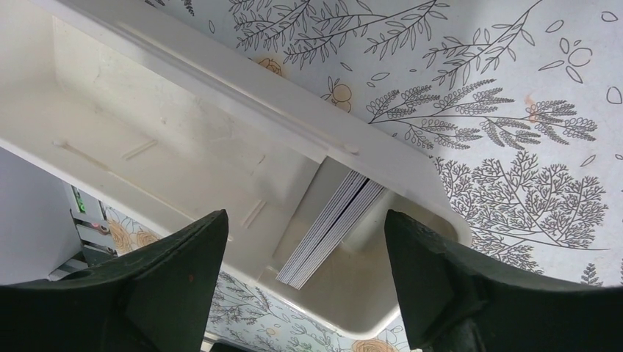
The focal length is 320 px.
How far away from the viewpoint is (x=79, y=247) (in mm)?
388

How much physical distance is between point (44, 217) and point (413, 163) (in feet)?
1.258

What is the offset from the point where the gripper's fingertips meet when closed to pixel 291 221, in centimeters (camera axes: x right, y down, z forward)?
(-1.2, 1.0, 6.3)

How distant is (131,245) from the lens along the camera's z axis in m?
0.292

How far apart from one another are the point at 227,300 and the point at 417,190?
0.234m

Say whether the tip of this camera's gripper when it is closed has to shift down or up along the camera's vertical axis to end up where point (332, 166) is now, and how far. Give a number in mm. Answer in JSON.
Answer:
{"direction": "up", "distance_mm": 26}

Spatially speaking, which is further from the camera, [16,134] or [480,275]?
[16,134]

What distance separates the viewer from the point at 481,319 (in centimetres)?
6.3

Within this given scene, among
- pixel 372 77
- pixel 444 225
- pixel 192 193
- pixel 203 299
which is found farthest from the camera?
pixel 192 193

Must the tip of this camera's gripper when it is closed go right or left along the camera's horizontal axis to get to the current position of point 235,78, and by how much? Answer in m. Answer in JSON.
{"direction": "left", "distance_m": 0.032}

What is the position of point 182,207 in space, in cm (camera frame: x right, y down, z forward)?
(-7.6, 1.6, 18.3)

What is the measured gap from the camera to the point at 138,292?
0.221 feet

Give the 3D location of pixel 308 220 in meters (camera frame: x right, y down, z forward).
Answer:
(-0.003, 0.027, 0.211)

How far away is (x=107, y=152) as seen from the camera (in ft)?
0.633

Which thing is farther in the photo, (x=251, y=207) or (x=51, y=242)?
(x=51, y=242)

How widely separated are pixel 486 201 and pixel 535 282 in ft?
0.398

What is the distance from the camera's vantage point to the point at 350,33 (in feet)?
0.510

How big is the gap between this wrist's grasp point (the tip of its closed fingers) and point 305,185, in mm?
53

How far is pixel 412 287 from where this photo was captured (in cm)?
10.6

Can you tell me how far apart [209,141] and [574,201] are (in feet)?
0.686

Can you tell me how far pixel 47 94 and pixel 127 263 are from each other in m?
0.195

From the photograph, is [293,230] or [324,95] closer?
[324,95]

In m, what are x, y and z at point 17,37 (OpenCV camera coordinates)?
(-0.173, -0.083, 0.183)

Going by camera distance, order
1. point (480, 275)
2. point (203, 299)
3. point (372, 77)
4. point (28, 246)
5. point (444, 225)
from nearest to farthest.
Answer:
1. point (480, 275)
2. point (203, 299)
3. point (444, 225)
4. point (372, 77)
5. point (28, 246)

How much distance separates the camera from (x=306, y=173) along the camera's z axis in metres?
0.196

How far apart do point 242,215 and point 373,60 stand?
0.116 metres

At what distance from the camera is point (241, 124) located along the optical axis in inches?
7.51
